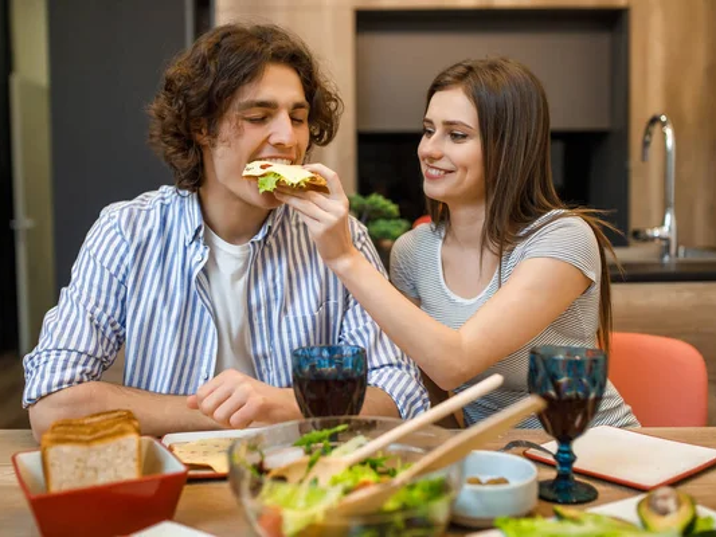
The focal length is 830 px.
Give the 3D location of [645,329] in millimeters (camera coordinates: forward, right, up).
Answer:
(2957, 1012, -215)

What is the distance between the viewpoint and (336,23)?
418 cm

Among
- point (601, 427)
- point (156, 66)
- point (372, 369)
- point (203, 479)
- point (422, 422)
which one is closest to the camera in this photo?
point (422, 422)

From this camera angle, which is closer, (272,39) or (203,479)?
(203,479)

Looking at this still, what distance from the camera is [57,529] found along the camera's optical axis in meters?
0.88

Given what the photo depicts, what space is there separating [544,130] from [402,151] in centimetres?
280

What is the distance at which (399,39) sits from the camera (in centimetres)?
441

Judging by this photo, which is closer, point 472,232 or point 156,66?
point 472,232

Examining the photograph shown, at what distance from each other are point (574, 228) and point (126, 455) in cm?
107

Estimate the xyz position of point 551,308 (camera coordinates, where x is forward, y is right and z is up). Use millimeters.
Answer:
(1591, 367, -75)

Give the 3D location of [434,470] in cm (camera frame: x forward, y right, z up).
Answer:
(83, 8, -20)

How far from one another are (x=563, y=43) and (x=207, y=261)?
328 centimetres

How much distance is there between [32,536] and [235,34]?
45.7 inches

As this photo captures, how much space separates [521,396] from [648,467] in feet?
1.95

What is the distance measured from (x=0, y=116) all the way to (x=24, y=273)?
1.29 metres

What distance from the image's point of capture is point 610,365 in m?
1.84

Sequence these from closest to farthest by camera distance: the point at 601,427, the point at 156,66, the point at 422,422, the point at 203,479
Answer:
1. the point at 422,422
2. the point at 203,479
3. the point at 601,427
4. the point at 156,66

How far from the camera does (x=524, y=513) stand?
0.94 m

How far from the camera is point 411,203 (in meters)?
4.60

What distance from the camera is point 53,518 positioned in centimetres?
88

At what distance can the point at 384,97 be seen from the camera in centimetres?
443

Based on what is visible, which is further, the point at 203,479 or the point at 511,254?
the point at 511,254

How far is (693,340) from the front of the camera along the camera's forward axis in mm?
2976
